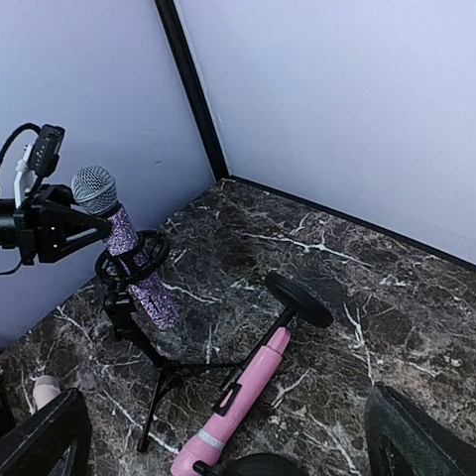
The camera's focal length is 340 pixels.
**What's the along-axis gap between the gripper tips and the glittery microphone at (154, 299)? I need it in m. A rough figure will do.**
0.28

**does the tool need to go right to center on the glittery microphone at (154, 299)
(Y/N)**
N

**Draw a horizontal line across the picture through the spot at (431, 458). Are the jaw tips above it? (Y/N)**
Y

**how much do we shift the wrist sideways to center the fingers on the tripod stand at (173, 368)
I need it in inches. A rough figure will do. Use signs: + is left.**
3

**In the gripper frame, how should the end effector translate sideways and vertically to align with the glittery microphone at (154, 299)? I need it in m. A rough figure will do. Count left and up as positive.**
(0.09, -0.16)

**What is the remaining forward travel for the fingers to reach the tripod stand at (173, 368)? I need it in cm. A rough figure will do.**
26

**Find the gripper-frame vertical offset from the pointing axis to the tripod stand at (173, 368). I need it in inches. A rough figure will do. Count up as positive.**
-11

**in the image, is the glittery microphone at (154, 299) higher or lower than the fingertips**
higher

